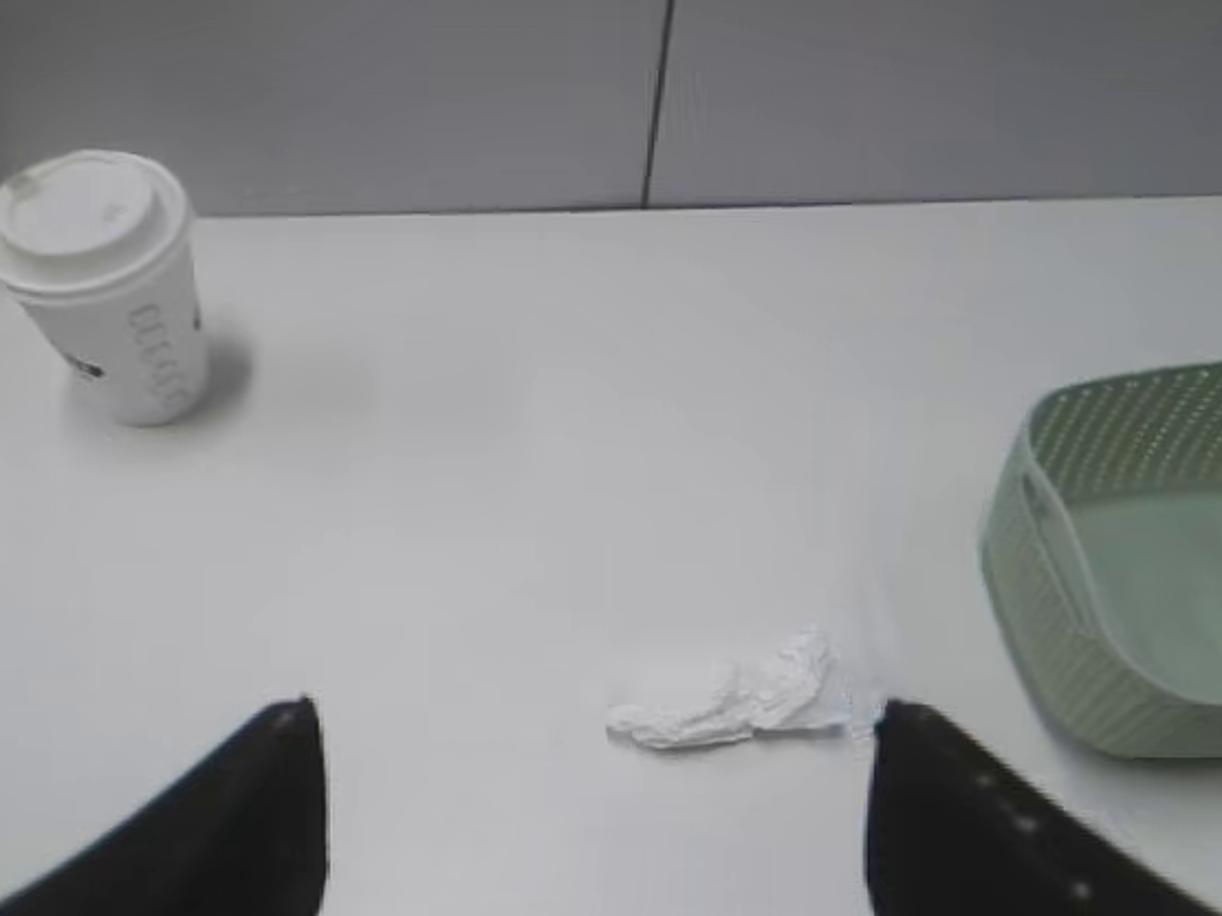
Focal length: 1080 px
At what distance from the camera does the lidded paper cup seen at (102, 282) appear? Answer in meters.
0.447 m.
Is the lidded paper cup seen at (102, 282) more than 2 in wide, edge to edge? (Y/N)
Y.
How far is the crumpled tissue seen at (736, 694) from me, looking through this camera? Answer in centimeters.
46.4 cm.
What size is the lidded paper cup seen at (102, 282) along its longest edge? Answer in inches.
4.9 in.
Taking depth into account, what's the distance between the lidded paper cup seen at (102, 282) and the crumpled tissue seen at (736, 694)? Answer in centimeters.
31.5 cm.
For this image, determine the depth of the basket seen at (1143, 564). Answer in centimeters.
51.5 cm.
